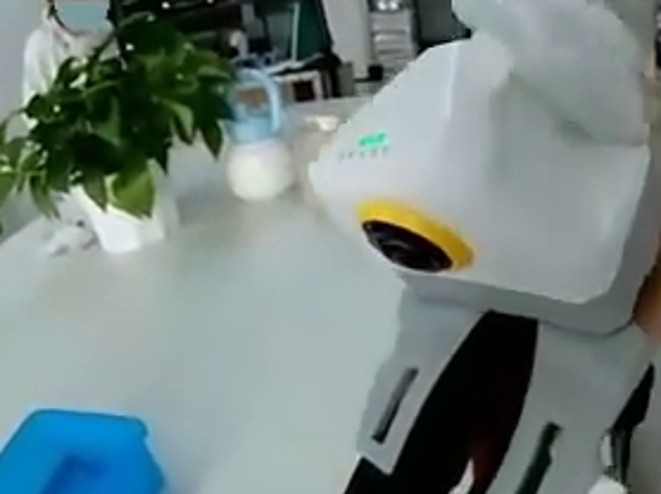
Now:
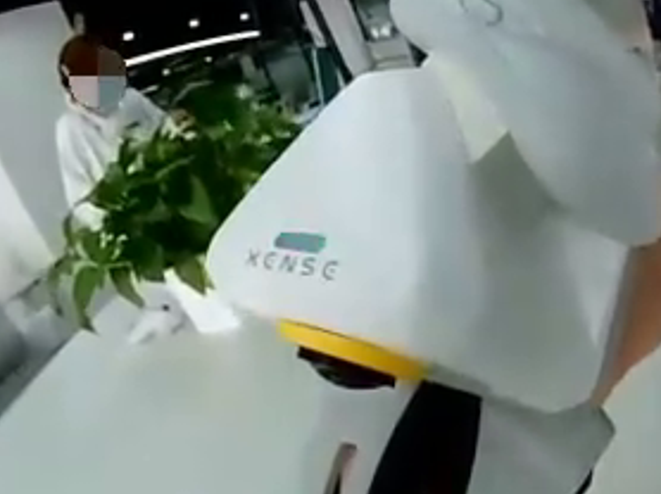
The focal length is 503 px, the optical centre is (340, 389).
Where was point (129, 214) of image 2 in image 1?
[54, 128]
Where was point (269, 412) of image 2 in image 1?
[135, 325]
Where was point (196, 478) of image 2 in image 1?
[55, 377]
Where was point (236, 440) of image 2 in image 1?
[99, 347]
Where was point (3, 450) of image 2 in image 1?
out of view
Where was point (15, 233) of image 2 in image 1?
out of view
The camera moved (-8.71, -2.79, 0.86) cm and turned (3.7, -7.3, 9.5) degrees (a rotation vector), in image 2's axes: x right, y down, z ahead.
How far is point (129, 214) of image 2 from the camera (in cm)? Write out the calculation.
Same point in image 1: (54, 128)
Lens distortion: too large to triangulate
Estimated depth ~ 57.0 cm
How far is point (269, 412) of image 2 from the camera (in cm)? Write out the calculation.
Same point in image 1: (135, 325)
Lens distortion: too large to triangulate
Estimated depth ~ 52.9 cm
